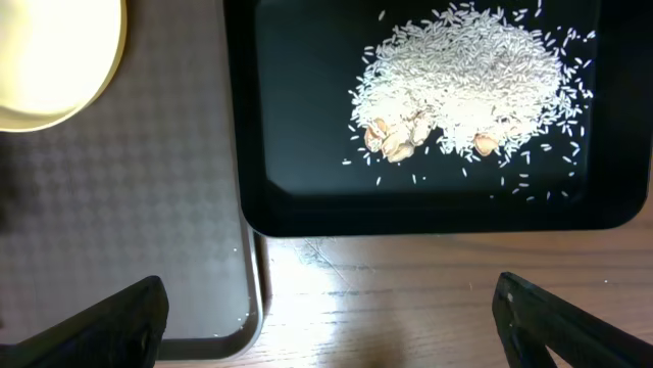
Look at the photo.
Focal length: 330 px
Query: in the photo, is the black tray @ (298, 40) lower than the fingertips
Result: no
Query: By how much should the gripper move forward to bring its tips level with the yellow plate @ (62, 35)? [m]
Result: 0.212m
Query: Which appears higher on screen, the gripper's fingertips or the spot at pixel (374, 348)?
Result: the gripper's fingertips
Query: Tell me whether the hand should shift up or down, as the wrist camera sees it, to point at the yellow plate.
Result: up
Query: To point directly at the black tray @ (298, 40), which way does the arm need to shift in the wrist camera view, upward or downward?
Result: up
